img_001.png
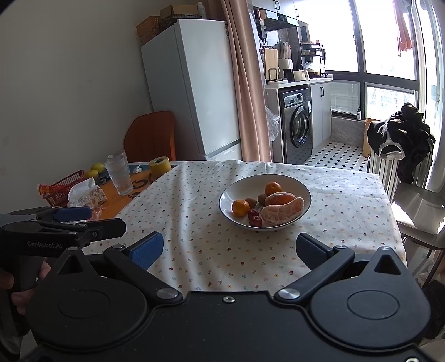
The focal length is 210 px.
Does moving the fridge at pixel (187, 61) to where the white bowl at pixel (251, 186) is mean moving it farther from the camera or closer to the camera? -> Closer
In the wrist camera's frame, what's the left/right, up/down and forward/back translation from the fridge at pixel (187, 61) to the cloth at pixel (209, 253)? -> Right by 7.5 inches, down by 32.2 inches, back by 23.8 inches
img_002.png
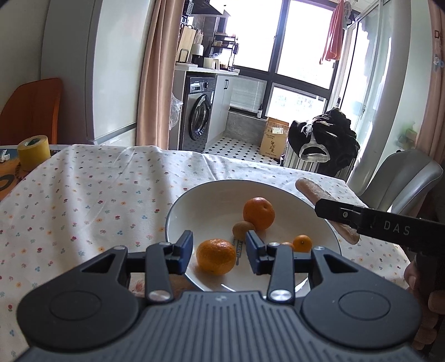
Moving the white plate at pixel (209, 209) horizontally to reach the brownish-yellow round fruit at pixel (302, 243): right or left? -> Right
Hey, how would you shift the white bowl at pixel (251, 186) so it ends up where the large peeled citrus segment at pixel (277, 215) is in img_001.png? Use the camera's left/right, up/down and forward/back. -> Right by 1.7 inches, down by 2.3 inches, back by 4.6 inches
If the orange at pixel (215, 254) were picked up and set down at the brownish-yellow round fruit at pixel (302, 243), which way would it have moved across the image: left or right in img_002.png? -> Right
